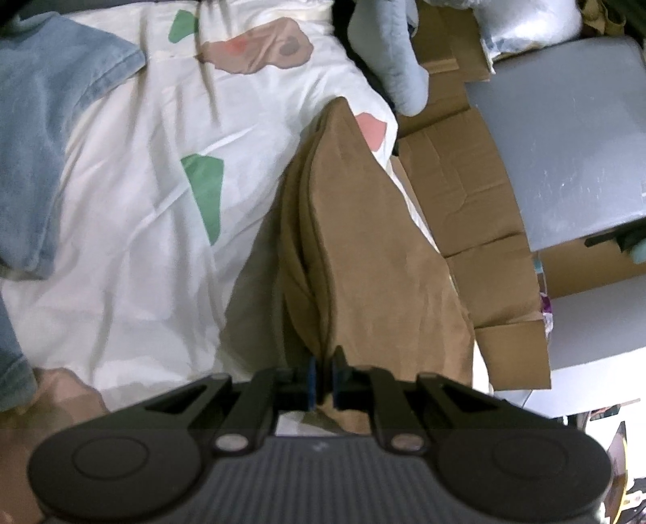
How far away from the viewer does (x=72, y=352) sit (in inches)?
4.70

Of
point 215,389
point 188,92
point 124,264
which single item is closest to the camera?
point 215,389

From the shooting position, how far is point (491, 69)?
407mm

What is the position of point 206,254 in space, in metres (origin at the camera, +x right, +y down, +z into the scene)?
(-0.073, -0.018, 0.184)

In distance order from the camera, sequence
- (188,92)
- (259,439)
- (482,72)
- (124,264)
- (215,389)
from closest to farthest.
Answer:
1. (259,439)
2. (215,389)
3. (124,264)
4. (188,92)
5. (482,72)

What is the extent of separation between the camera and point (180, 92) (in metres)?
0.192

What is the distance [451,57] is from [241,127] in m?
0.497

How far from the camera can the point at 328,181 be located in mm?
290

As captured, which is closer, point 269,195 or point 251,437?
point 251,437

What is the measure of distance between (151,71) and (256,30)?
150 mm

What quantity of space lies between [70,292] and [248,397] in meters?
0.128

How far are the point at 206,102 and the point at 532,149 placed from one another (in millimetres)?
629

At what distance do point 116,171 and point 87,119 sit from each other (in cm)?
5.2

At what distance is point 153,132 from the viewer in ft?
0.552

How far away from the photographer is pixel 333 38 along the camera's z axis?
33.3 centimetres

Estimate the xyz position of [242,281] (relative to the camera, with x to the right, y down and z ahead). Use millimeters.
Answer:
(-56, 0, 215)

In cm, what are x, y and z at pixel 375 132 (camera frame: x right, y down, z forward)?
(7.8, -20.8, 37.5)

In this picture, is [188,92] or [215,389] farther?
[188,92]

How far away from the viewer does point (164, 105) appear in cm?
17.8

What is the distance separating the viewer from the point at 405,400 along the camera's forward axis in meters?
0.078

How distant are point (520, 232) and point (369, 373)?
0.642 meters

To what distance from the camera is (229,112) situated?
22.4 centimetres

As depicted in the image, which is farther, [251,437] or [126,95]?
[126,95]
